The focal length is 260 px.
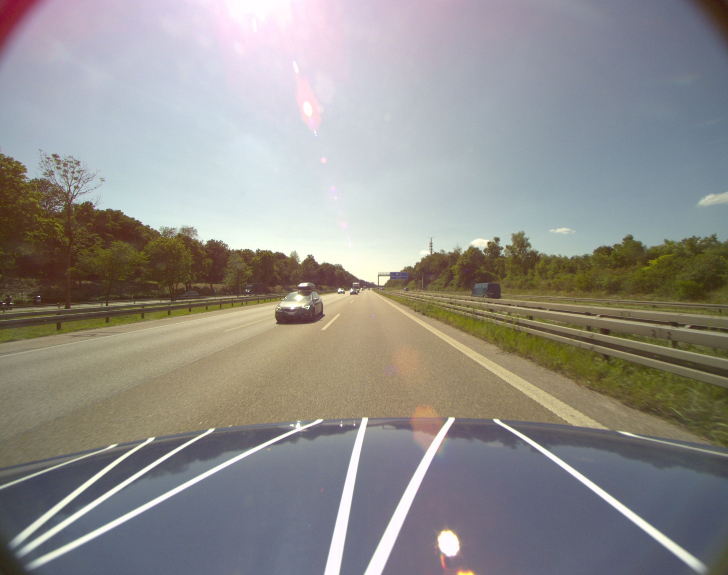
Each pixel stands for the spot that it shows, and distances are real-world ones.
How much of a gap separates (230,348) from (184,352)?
111cm

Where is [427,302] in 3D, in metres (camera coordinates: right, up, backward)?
(3.52, -0.69, -14.62)

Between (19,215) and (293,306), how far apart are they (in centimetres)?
1994

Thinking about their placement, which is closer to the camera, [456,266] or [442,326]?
[442,326]

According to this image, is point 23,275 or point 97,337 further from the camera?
point 23,275

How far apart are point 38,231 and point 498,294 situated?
42581 millimetres

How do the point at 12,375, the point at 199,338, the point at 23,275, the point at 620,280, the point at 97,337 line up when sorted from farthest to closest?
the point at 23,275 → the point at 620,280 → the point at 97,337 → the point at 199,338 → the point at 12,375

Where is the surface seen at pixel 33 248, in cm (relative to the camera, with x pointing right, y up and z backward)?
(-2190, 275, -1687)

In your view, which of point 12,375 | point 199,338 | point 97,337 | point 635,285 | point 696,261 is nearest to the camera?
point 12,375

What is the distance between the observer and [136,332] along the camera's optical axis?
36.0 feet

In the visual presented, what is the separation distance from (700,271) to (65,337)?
47.1m

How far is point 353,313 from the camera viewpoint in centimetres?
1634

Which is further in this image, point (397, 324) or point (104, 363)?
point (397, 324)

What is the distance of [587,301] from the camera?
28.2 m

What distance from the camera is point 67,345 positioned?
8556mm

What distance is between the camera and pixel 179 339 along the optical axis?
8.99 meters

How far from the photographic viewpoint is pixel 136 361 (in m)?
6.29

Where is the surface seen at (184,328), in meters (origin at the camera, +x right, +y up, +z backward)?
(-8.38, -1.75, -11.87)

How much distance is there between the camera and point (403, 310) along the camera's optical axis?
55.3 feet

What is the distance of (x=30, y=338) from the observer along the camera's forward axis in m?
9.49

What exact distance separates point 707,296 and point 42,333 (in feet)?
156

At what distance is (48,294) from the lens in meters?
42.0

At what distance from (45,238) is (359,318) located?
77.1ft
